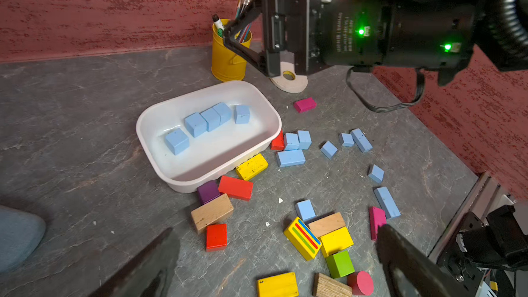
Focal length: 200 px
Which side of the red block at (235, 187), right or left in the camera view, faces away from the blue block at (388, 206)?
left
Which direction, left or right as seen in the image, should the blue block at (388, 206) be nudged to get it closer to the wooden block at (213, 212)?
left
